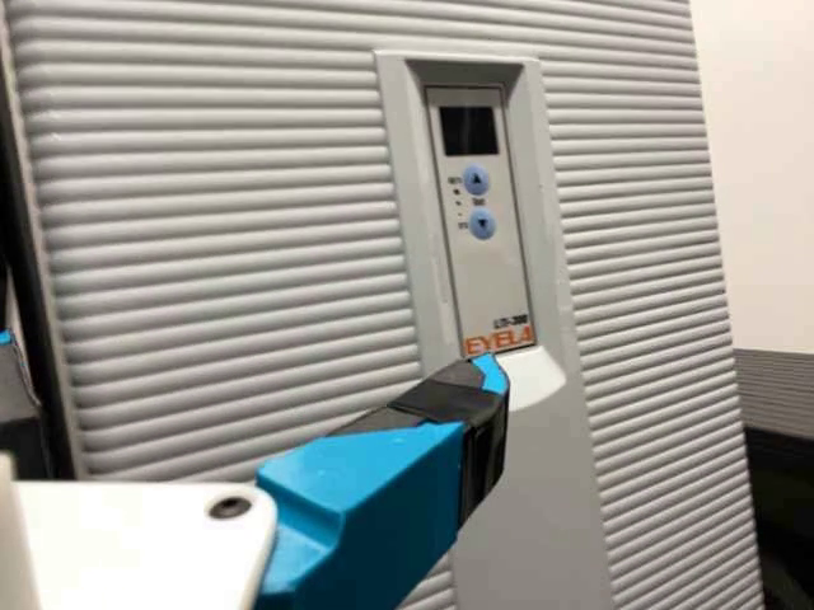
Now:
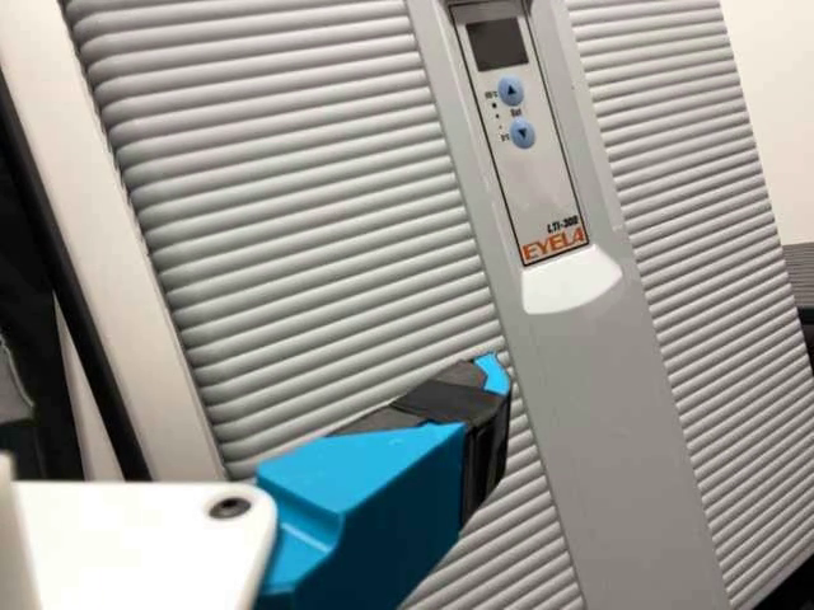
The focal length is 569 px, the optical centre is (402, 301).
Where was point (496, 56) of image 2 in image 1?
[466, 144]
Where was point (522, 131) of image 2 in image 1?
[482, 222]
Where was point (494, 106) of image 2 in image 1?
[456, 192]
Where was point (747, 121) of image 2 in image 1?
[716, 240]
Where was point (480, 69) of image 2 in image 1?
[446, 153]
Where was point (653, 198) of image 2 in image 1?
[608, 307]
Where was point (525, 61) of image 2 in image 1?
[495, 152]
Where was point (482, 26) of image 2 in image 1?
[456, 111]
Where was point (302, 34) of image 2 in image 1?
[261, 94]
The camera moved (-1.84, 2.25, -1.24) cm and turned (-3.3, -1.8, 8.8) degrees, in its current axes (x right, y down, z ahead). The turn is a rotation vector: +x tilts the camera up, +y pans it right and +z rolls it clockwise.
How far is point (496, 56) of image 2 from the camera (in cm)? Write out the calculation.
Same point in image 1: (466, 144)
Lens distortion: small
With the camera's turn undone = (466, 144) rotated by (3.3, 1.8, -8.8) degrees = (458, 98)
Disparity in y = 98 - 56 = 42 px
Pixels from centre = 98 - 301 = -203 px
Depth = (focal length * move down - pixels from centre * move ahead) / disparity = (569 * 2.25 - (-203) * (-1.24)) / 42 = (1280.25 - 251.72) / 42 = 1028.53 / 42 = 24.5 cm
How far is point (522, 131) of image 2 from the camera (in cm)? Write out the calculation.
Same point in image 1: (482, 222)
Lens distortion: small
With the camera's turn undone = (482, 222) rotated by (3.3, 1.8, -8.8) degrees = (485, 175)
Disparity in y = 175 - 131 = 44 px
Pixels from centre = 175 - 301 = -126 px
Depth = (focal length * move down - pixels from centre * move ahead) / disparity = (569 * 2.25 - (-126) * (-1.24)) / 44 = (1280.25 - 156.24) / 44 = 1124.01 / 44 = 25.5 cm
